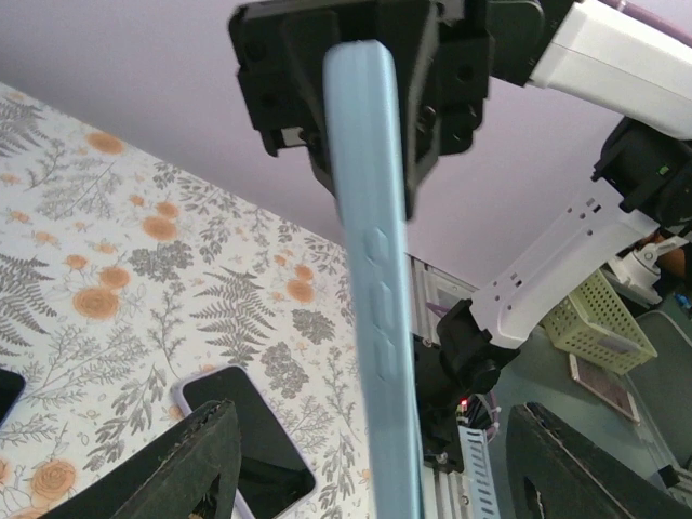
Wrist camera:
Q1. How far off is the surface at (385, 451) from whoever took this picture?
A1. about 118 millimeters

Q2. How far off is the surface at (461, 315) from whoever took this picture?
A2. about 532 millimeters

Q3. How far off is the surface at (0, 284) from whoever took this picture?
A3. about 438 millimeters

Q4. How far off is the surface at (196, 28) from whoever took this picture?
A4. about 650 millimeters

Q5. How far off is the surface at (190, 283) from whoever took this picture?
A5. about 554 millimeters

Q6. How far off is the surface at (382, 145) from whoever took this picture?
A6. about 88 millimeters

